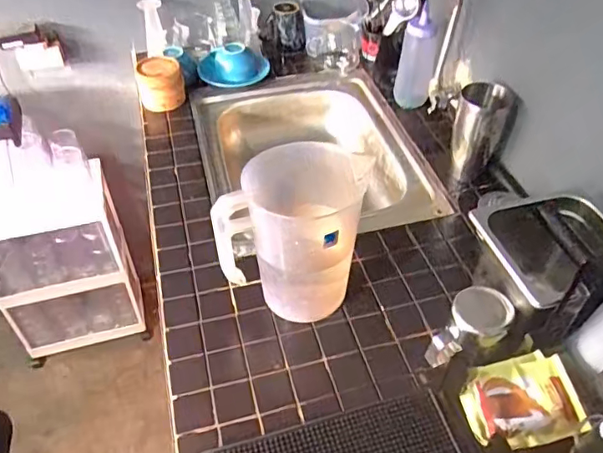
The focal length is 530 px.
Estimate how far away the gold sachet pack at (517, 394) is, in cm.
59.2
